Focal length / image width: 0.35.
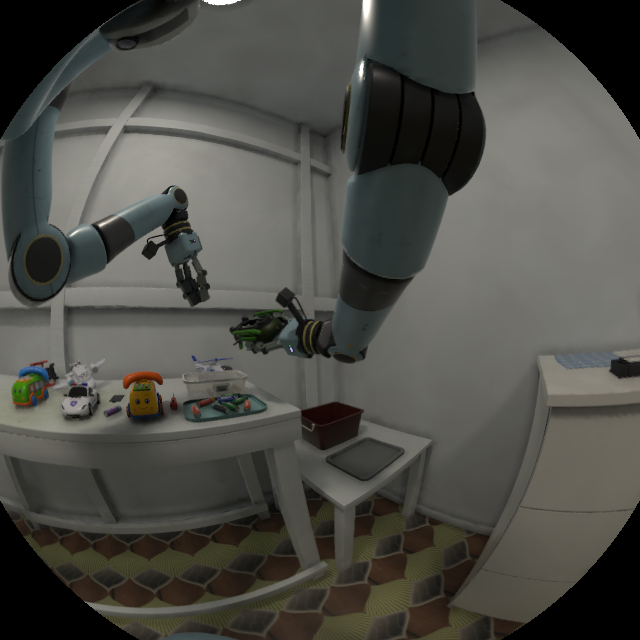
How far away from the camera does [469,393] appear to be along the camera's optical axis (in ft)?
2.125

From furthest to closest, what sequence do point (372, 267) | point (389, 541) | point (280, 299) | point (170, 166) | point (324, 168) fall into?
point (324, 168) → point (170, 166) → point (389, 541) → point (280, 299) → point (372, 267)

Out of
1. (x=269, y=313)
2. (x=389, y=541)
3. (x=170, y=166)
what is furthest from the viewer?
(x=170, y=166)

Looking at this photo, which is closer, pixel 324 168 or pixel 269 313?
pixel 269 313

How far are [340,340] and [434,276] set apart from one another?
2.149 ft

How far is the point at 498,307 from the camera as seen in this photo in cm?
57.5

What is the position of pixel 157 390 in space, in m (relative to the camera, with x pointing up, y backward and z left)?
(-0.206, -0.504, 0.476)

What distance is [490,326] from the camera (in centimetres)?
59.9

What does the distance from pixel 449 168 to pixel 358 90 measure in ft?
0.232

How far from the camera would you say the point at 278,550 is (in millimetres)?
543

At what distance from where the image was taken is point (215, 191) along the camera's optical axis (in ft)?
2.803

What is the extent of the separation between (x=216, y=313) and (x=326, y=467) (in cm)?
72.9

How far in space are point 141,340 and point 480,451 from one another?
1.356 meters

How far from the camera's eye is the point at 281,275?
3.466ft

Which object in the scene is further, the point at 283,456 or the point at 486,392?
the point at 486,392

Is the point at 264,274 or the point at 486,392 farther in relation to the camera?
the point at 264,274

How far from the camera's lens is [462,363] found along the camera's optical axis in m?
0.681

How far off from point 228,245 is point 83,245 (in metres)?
0.786

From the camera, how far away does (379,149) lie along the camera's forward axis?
3.79 inches

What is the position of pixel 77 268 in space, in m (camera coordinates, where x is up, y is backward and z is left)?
(0.067, -0.156, 0.316)

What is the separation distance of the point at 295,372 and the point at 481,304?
871mm

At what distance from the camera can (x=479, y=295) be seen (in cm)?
63.1

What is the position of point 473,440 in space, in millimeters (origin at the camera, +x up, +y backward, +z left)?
(-452, -604, -576)
